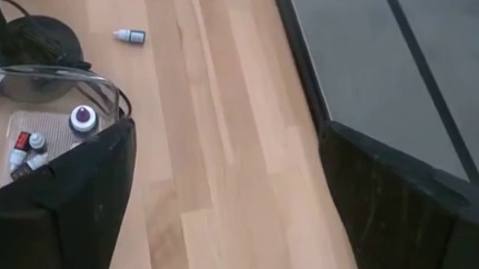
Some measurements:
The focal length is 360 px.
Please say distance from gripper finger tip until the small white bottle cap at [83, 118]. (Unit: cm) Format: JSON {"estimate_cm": 32.9}
